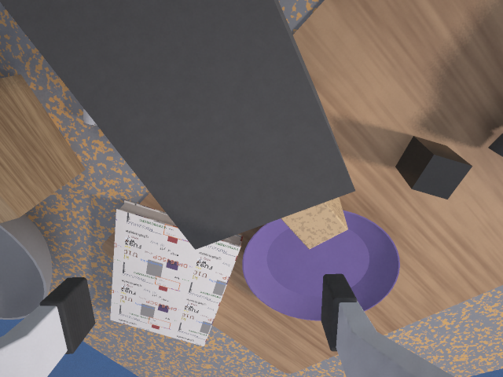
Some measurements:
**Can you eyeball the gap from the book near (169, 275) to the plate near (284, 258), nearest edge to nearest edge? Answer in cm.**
0.5 cm

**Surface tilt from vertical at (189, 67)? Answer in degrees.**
90 degrees

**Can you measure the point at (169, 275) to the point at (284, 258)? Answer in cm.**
13.3 cm

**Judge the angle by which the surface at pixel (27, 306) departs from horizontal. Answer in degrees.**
67 degrees

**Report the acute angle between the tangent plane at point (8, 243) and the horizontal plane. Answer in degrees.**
0 degrees

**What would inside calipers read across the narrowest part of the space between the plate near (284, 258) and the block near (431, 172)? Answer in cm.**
4.8 cm

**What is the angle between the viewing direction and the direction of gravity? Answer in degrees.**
31 degrees

